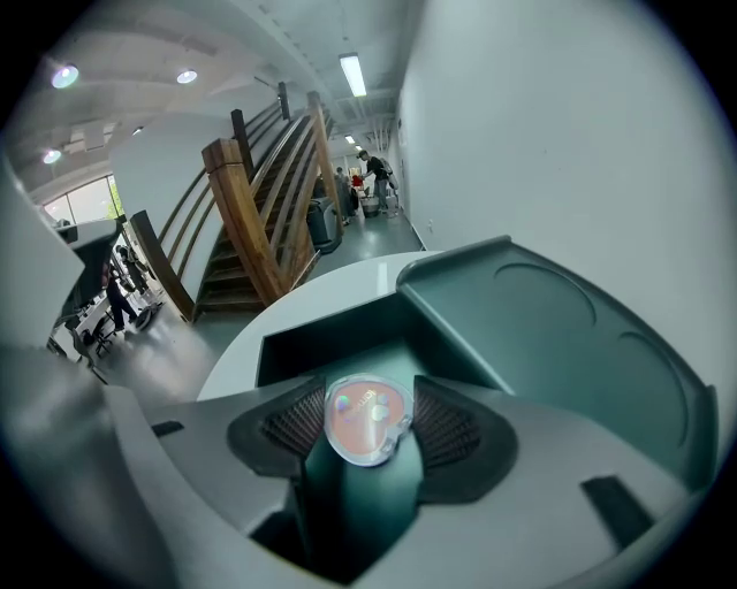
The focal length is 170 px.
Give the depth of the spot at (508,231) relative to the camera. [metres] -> 0.47 metres
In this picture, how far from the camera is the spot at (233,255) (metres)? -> 1.61 metres
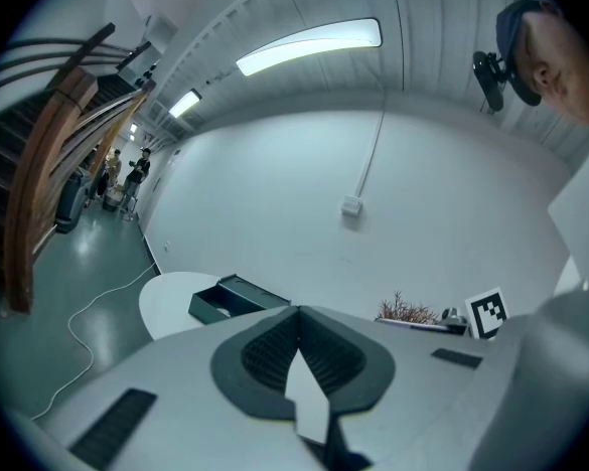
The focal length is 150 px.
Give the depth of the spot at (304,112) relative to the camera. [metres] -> 1.16 metres
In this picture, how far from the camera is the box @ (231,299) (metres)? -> 0.42 metres
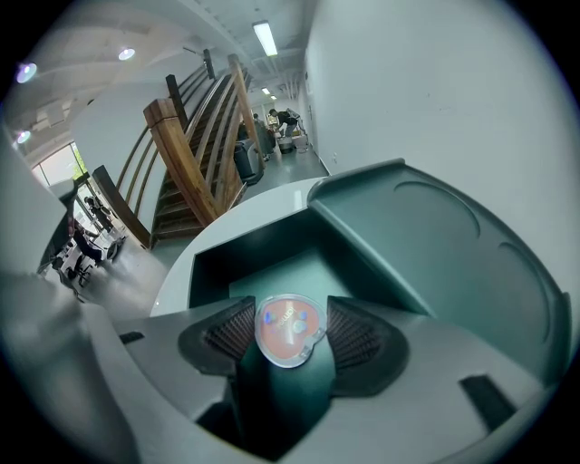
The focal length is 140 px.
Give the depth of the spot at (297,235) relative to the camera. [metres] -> 0.13 metres
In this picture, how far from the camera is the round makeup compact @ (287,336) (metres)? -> 0.08 metres
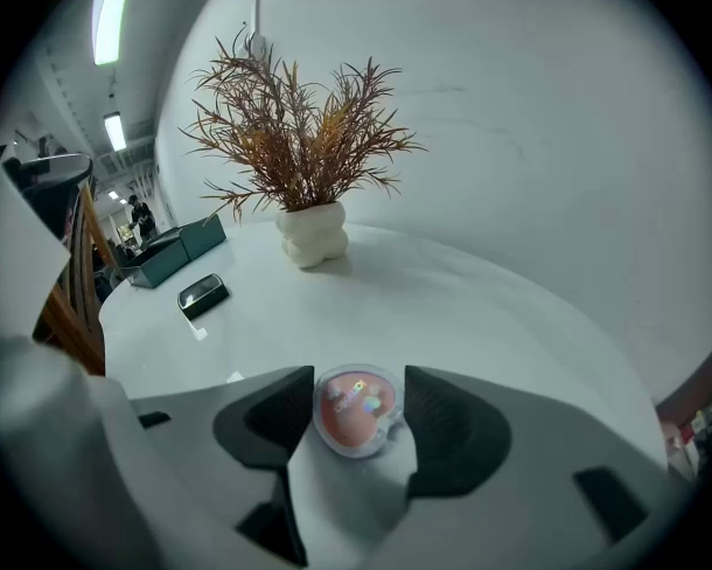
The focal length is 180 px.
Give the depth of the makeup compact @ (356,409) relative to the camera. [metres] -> 0.09 metres
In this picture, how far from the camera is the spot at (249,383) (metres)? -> 0.06 metres
